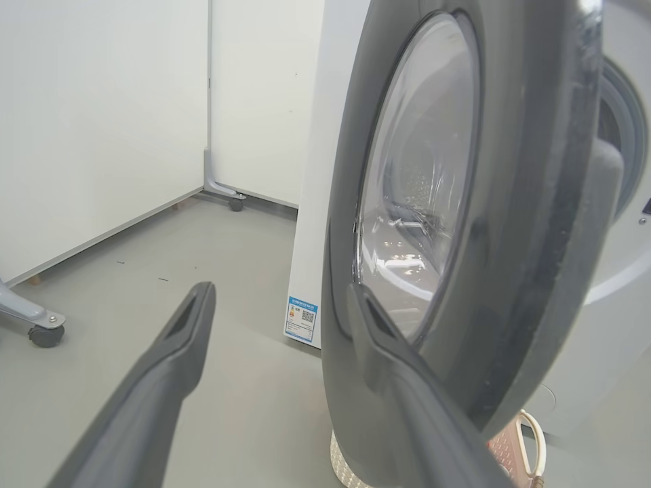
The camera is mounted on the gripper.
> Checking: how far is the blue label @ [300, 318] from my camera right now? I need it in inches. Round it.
27 inches
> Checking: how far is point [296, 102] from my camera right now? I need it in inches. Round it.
44 inches
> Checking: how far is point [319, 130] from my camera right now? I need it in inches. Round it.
21 inches
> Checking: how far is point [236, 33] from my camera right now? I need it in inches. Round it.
43 inches
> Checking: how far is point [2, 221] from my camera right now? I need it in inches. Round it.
24 inches
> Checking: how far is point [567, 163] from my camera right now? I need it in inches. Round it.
4 inches
